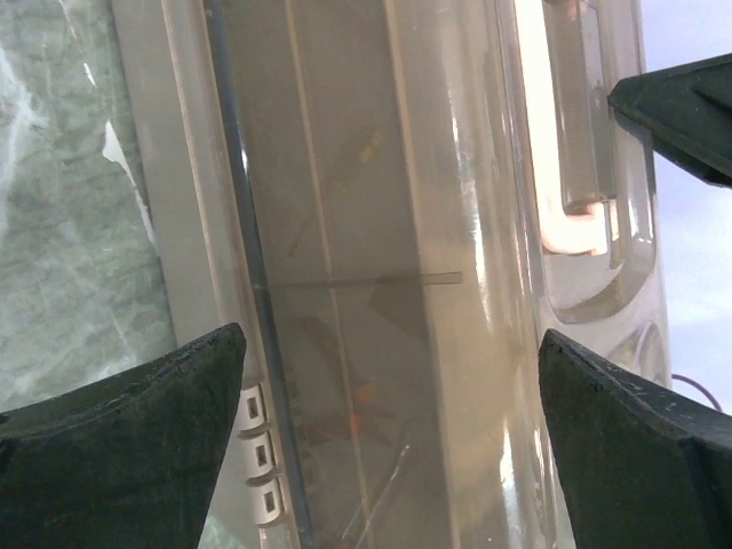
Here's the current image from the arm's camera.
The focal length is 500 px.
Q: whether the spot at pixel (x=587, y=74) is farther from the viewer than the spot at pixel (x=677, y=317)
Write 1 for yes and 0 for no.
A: 0
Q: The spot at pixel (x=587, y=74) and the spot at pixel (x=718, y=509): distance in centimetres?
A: 19
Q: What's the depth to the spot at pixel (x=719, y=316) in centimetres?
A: 68
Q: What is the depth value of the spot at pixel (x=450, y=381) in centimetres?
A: 16
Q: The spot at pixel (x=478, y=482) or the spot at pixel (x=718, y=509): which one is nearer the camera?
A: spot at pixel (x=718, y=509)
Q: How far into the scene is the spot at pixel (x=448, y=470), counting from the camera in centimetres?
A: 17
